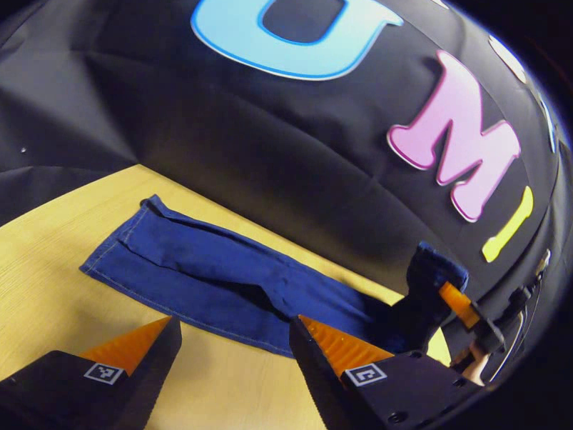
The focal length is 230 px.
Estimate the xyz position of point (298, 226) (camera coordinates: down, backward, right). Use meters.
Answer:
(0.027, -0.491, 0.027)

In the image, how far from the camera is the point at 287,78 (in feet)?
0.94

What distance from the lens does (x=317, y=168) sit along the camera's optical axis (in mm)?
389

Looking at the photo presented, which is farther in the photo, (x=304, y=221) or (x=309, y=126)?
(x=304, y=221)

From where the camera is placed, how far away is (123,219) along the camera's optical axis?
1.023 ft

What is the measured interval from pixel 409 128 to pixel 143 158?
539 mm

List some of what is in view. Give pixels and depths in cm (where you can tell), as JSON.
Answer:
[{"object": "tabletop", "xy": [17, 293]}, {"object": "jeans", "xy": [210, 281], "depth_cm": 31.3}]

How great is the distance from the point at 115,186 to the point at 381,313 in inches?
26.27

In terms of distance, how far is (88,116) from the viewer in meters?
0.32

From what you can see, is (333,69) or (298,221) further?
(298,221)

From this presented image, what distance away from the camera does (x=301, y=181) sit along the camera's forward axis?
16.30 inches

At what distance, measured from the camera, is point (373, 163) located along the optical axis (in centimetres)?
36.6

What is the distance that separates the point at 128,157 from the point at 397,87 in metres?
0.57

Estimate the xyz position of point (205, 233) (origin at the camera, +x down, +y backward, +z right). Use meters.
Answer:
(0.037, -0.388, -0.144)

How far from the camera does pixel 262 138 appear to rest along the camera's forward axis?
366 mm

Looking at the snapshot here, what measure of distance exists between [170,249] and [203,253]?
5.6 centimetres

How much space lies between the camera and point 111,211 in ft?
1.01
